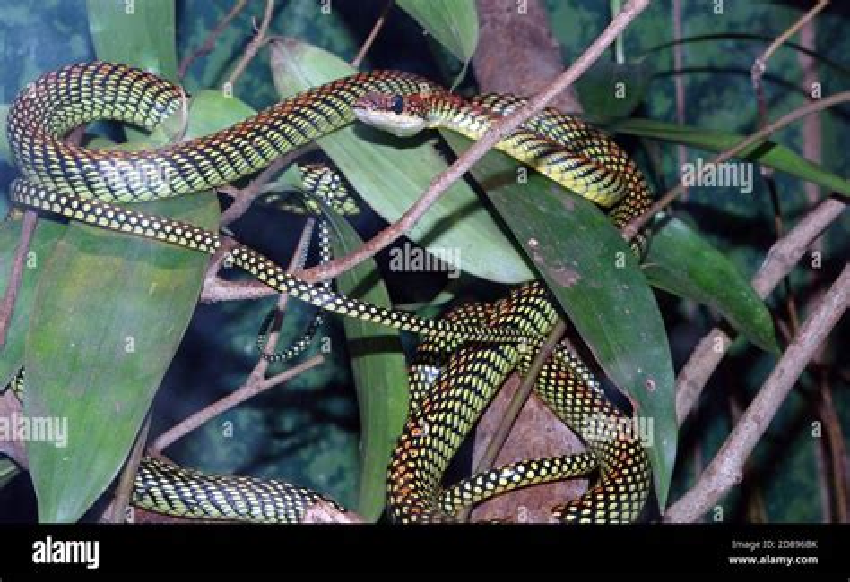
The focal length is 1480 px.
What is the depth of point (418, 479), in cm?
58.1
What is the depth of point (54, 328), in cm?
51.0
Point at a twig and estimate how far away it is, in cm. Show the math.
Pixel: (251, 378)
Edges: (156, 453), (311, 228)
Apparent span = √((311 - 156)² + (453 - 228)²) = 273 px
Physical span ≈ 10.8 cm
Distance from the camera = focal length · physical span / apparent span = 1480 · 10.8 / 273 = 58.5 cm
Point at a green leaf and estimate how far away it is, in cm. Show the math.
Pixel: (110, 335)
Edges: (42, 518), (207, 92)
Apparent span = √((207 - 42)² + (518 - 92)²) = 457 px
Physical span ≈ 15.7 cm
Distance from the camera = focal length · physical span / apparent span = 1480 · 15.7 / 457 = 50.8 cm
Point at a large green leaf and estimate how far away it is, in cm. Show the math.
Pixel: (592, 291)
Edges: (449, 133), (671, 477)
Apparent span = √((671 - 449)² + (477 - 133)²) = 409 px
Physical span ≈ 15.5 cm
Distance from the camera = focal length · physical span / apparent span = 1480 · 15.5 / 409 = 56.1 cm
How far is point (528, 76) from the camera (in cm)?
69.5
